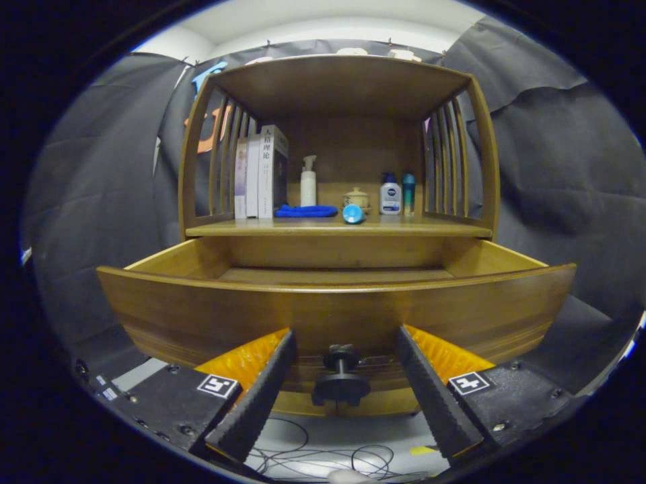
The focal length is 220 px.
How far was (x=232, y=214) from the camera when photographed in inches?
19.90

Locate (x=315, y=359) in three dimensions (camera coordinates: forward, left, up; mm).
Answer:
(141, 8, -102)

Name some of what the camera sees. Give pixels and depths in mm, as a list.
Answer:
- top shelf (339, 84): 370 mm
- white pump bottle (308, 181): 591 mm
- small ceramic jar (356, 199): 558 mm
- countertop stand books (262, 173): 482 mm
- blue cloth (305, 211): 509 mm

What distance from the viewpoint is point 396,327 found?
0.440ft

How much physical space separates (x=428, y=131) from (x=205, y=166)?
968 mm

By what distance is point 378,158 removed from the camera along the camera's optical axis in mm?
602

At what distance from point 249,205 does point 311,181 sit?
19.6cm

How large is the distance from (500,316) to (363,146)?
62.5cm

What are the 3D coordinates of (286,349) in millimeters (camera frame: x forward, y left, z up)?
(119, 24, -76)

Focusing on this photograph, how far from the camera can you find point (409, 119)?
0.551 m

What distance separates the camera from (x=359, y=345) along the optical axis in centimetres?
13.8

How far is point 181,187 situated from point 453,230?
1.511 feet

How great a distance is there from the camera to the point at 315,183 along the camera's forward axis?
603 millimetres

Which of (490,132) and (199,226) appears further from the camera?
(199,226)

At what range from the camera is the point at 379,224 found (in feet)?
1.188

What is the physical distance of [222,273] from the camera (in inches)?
16.69

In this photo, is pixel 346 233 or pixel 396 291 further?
pixel 346 233

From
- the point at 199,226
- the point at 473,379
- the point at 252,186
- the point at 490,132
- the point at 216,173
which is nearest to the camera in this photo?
the point at 473,379
